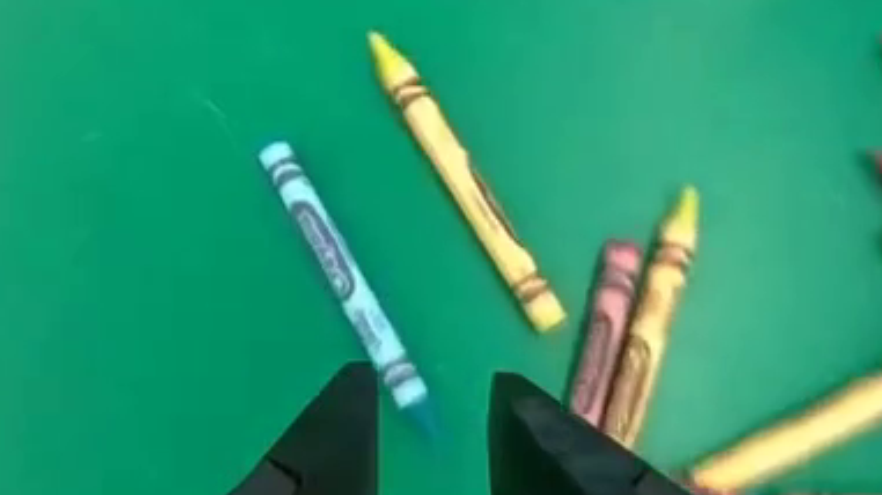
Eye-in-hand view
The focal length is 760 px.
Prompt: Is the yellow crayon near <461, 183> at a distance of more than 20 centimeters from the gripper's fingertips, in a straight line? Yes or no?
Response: No.

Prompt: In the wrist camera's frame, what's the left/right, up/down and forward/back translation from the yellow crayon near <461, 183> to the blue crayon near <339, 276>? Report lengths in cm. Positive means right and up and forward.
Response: [-3.3, -2.5, -0.2]

